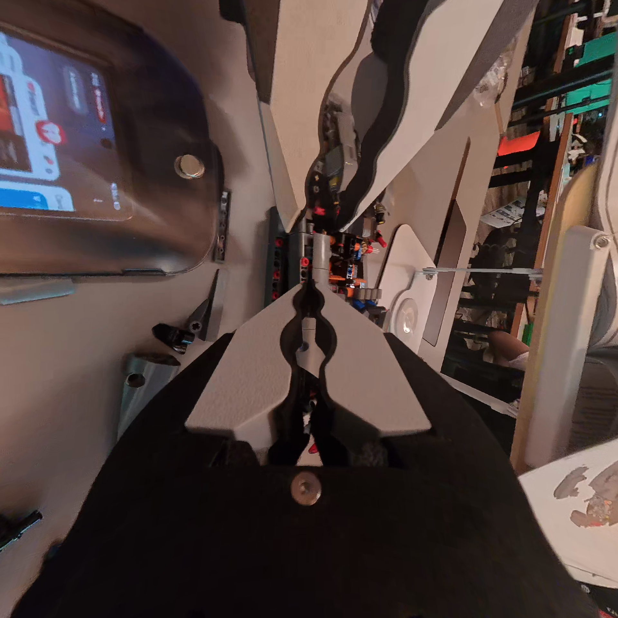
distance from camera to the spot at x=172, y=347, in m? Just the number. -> 0.157
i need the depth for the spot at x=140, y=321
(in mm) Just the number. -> 147
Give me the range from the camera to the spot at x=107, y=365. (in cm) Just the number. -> 13.8
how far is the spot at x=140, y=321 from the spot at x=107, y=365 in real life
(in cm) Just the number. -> 2.7
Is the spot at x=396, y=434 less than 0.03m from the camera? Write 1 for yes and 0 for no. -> 0
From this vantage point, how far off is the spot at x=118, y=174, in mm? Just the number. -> 117
